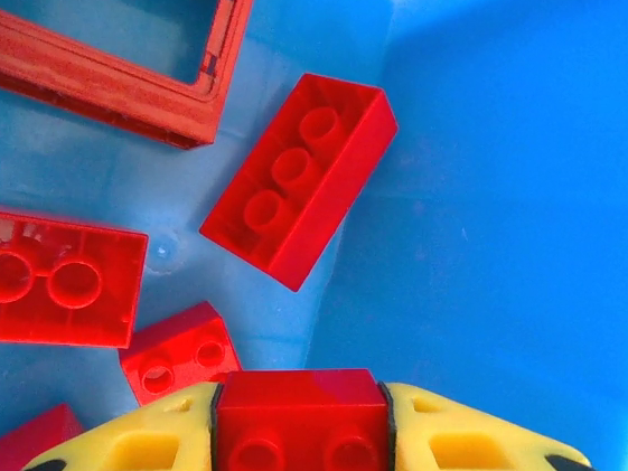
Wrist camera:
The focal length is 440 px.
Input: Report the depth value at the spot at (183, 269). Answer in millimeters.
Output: Maybe 145 millimeters.
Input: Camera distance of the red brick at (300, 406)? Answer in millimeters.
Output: Roughly 72 millimeters from the viewpoint.
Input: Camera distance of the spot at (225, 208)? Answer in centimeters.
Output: 14.1 centimeters, roughly.
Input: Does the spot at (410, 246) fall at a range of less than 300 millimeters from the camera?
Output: Yes.
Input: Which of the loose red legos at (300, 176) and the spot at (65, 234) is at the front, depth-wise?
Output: The spot at (65, 234) is in front.
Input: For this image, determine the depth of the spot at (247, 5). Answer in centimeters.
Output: Estimated at 11.6 centimeters.
